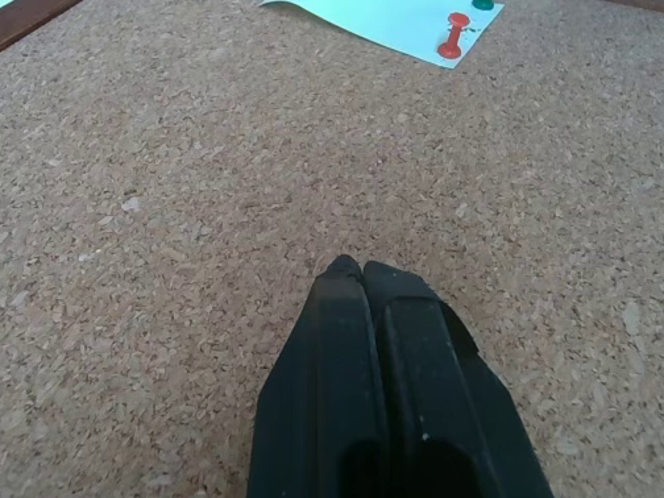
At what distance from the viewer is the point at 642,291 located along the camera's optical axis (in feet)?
0.359

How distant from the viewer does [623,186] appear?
12.9 cm

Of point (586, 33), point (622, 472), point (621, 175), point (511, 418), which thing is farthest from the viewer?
point (586, 33)

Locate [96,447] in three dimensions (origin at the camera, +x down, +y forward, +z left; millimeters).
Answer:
(33, 85, 39)

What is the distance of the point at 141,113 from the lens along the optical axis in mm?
140

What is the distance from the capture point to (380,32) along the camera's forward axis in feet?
0.557

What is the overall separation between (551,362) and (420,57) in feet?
0.342

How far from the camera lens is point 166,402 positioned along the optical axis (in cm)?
9.0

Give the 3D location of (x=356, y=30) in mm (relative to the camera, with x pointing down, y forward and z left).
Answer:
(-72, 169, -8)

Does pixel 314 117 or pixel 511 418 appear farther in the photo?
pixel 314 117

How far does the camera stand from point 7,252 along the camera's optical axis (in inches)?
4.29

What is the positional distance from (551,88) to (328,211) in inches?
3.31

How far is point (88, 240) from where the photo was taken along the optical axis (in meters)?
0.112

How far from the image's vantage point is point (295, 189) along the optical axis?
4.88 inches

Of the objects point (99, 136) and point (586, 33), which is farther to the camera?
point (586, 33)

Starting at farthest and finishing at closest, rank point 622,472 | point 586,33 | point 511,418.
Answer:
point 586,33 > point 622,472 > point 511,418

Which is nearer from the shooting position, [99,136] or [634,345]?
[634,345]

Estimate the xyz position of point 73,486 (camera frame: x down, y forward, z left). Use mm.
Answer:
(38, 81, 41)

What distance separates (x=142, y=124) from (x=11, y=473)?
0.089 m

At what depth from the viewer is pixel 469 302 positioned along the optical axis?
0.347ft

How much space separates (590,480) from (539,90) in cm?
11.0

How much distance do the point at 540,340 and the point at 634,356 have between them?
0.018 metres

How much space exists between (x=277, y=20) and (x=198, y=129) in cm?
6.2
